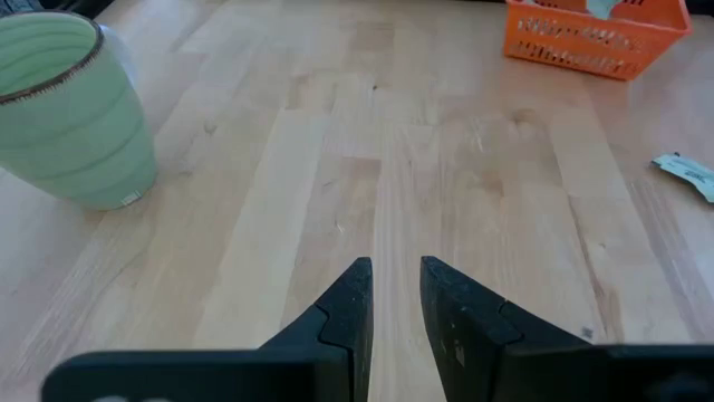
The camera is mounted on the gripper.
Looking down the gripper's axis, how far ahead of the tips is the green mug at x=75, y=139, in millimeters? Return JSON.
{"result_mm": 96}
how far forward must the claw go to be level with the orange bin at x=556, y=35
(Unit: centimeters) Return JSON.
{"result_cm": 27.2}
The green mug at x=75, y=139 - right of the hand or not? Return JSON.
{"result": false}
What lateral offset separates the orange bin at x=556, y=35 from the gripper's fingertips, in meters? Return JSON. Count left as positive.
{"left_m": -0.172}
